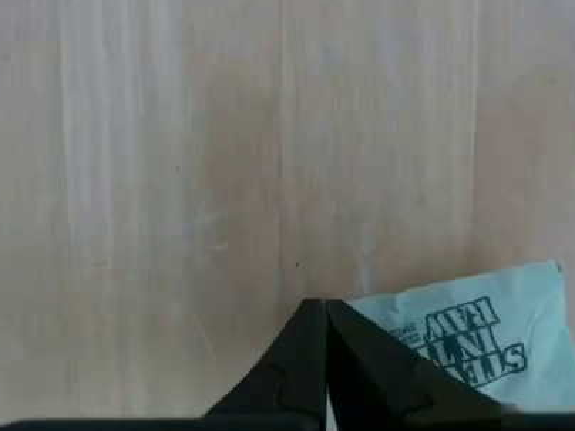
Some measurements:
> For this image, determine the depth of the surface at (273, 59).
0.09 meters.
> For this image, determine the depth of the surface at (410, 66).
0.10 meters.
> For this image, determine the depth of the surface at (466, 101).
0.10 meters.
> For this image, determine the depth of the surface at (533, 248).
0.11 meters.
> For this image, determine the depth of the surface at (106, 251).
0.09 meters.
> For this image, determine the depth of the surface at (567, 357).
0.11 meters.
> Let me know the depth of the surface at (241, 428).
0.03 meters.
> Kindly provide the distance between the surface at (567, 357) and the surface at (410, 66).
0.07 meters.
